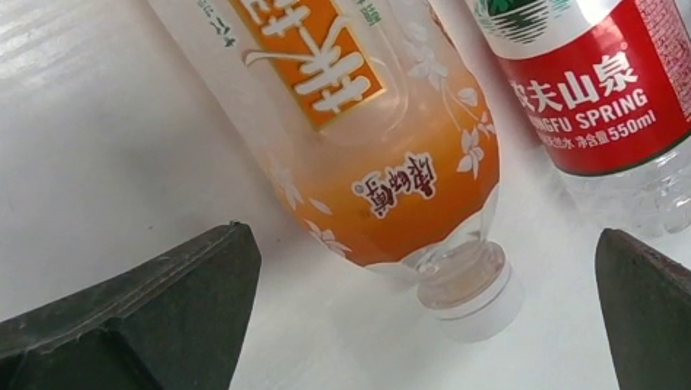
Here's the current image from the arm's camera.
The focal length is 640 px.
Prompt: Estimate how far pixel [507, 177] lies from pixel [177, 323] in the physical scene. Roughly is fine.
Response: That's roughly 16 cm.

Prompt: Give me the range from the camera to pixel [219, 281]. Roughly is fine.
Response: That's 13 cm.

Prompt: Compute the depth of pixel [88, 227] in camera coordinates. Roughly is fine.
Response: Its depth is about 19 cm.

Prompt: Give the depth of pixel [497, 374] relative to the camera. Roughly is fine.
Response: Estimated at 25 cm.

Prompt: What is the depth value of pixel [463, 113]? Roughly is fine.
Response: The depth is 16 cm.

